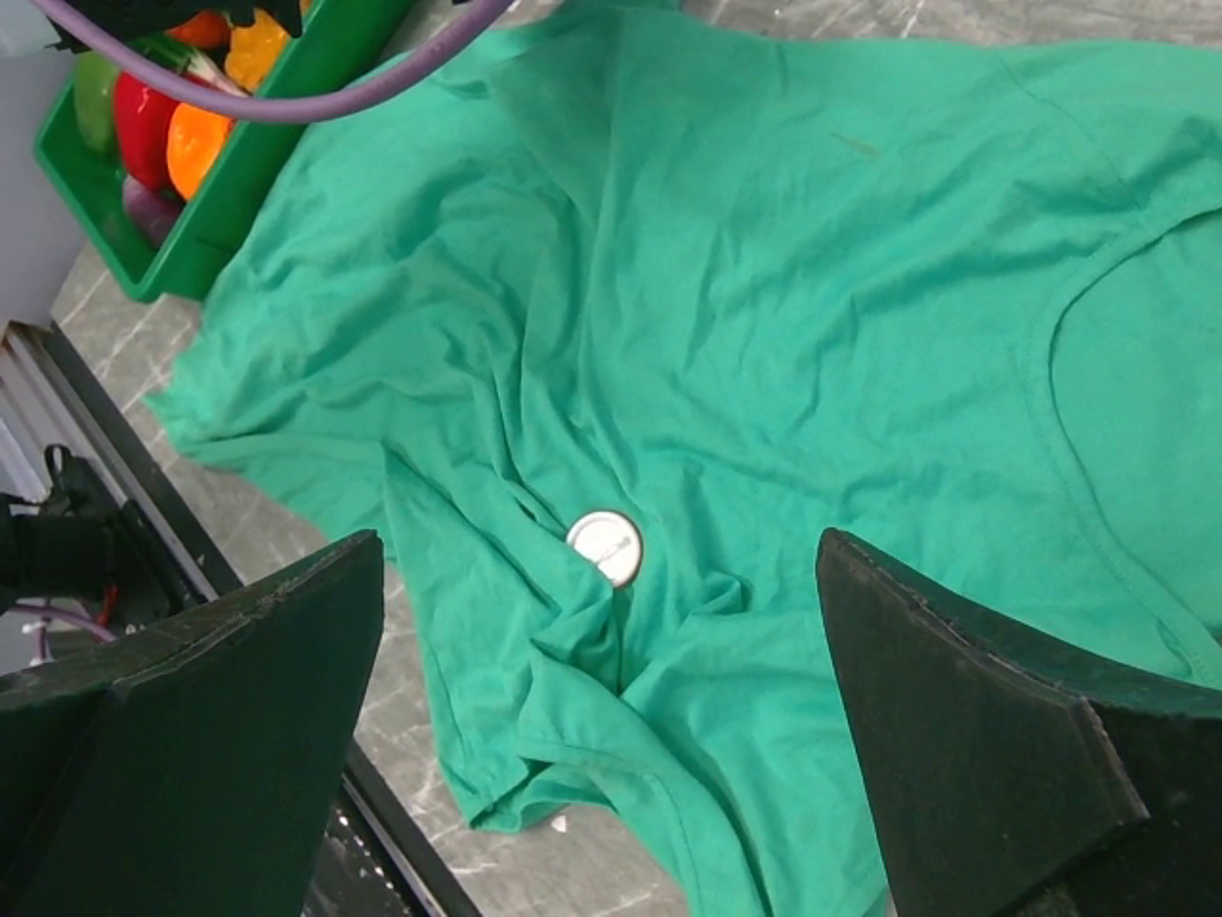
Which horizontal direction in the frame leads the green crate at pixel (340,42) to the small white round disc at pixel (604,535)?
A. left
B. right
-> B.
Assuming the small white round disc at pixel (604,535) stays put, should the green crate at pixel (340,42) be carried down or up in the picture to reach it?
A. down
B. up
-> A.
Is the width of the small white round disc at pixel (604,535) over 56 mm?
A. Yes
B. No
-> B.
